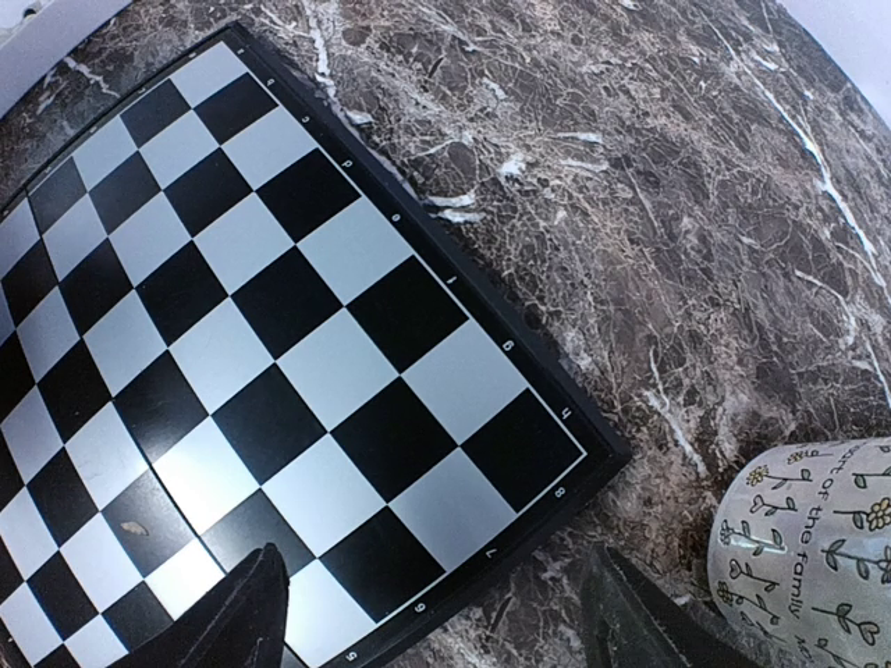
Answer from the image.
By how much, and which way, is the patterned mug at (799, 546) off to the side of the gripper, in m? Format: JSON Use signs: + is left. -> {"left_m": -0.118}
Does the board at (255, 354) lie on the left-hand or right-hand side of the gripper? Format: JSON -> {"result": "left"}
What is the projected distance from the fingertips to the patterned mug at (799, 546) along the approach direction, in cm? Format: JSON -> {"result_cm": 1.0}
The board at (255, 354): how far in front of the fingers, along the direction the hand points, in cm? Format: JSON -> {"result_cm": 8.2}
